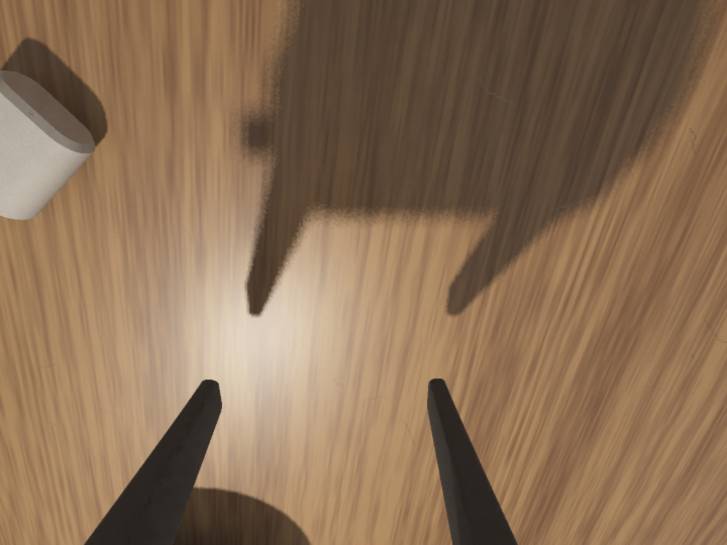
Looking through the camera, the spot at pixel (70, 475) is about 20 cm away.
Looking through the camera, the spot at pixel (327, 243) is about 16 cm away.
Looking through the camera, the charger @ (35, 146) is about 13 cm away.
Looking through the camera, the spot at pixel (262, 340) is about 17 cm away.
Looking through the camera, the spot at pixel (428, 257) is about 16 cm away.
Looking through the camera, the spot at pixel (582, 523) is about 22 cm away.
